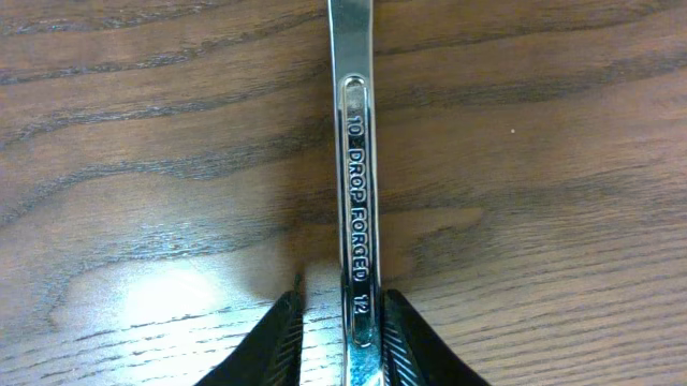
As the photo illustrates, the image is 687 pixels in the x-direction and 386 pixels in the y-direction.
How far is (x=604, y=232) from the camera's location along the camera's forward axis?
3.95 inches

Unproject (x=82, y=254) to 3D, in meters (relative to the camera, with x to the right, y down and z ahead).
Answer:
(-0.070, 0.017, 0.094)

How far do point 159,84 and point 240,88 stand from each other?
20 mm

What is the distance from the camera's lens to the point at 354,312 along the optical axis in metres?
0.10

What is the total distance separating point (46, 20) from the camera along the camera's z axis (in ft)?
0.27

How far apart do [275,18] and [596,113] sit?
0.09 meters

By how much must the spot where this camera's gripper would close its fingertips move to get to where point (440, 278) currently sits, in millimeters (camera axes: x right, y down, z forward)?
(29, -10, 6)

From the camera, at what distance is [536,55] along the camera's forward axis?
0.293 ft

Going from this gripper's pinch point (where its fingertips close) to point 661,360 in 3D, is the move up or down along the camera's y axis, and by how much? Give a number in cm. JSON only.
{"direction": "down", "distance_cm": 1.9}

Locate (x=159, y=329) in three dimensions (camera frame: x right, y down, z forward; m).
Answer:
(-0.052, 0.040, 0.099)

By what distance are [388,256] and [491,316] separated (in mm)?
37

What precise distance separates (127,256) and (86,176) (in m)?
0.02

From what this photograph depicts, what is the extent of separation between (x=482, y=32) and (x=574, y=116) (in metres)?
0.03

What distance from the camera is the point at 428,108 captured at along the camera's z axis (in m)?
0.09

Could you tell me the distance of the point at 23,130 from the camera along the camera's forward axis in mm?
87

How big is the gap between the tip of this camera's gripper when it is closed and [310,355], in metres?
0.02

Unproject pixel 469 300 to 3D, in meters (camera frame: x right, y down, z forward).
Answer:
(0.038, 0.032, 0.102)

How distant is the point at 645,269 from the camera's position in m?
0.10

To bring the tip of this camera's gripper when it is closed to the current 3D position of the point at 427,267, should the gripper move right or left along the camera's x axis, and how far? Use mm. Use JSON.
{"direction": "right", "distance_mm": 25}

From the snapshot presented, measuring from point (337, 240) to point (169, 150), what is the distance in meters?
0.05

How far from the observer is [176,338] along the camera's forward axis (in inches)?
3.94

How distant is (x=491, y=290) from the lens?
0.10m
